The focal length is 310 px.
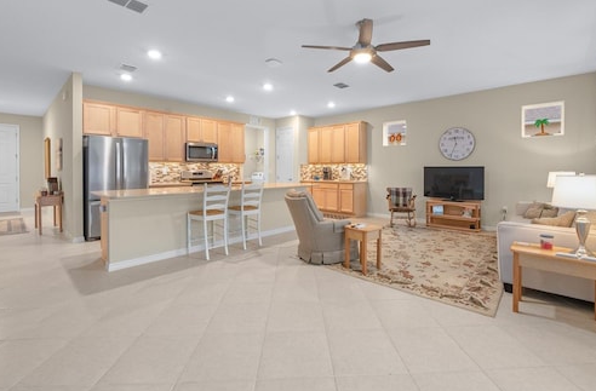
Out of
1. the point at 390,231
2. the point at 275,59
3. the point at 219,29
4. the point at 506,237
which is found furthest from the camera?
the point at 390,231

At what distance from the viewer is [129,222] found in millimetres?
3916

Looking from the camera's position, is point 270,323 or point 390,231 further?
point 390,231

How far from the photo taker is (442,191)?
20.2 feet

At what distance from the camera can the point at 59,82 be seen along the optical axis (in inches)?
222

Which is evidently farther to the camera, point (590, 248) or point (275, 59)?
point (275, 59)

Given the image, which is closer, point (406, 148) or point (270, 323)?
point (270, 323)

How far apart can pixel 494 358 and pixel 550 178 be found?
4.27 meters

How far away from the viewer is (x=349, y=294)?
9.79 feet

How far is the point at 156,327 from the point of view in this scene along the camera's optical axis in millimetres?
2439

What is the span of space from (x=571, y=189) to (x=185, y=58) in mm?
4625

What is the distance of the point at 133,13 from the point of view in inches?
124

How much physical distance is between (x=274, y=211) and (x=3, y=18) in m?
4.19

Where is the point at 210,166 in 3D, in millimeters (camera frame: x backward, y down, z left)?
(-7613, -728, 2116)

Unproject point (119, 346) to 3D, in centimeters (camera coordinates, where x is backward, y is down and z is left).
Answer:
(-219, 102, 120)

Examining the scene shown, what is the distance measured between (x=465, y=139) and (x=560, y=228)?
12.4ft

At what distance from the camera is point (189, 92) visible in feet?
20.3

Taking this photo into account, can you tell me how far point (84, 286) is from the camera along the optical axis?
330 centimetres

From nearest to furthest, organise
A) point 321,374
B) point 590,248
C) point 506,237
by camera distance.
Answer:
1. point 321,374
2. point 590,248
3. point 506,237

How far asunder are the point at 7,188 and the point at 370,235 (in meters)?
9.88

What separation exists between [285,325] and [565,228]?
2699 mm

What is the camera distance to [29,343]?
227 centimetres

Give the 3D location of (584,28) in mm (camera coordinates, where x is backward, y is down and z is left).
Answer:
(-3234, -1897, -3254)
